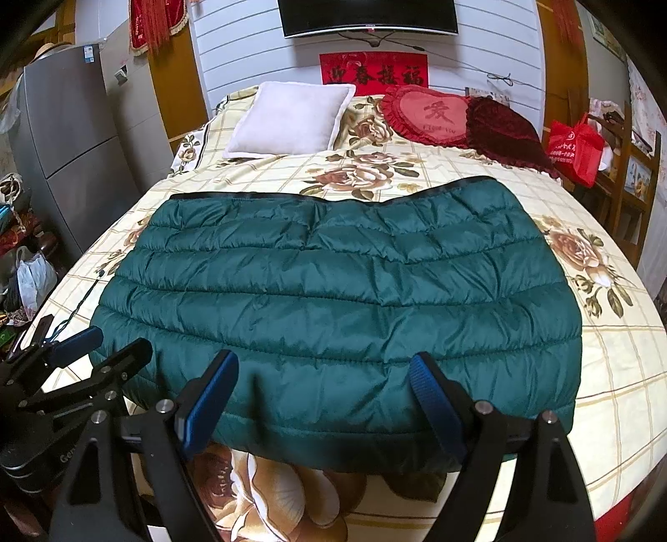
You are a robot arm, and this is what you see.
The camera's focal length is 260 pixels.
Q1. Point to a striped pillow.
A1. Not found

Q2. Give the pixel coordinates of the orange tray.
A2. Not in this picture

Q3. is there a white pillow here
A3. Yep

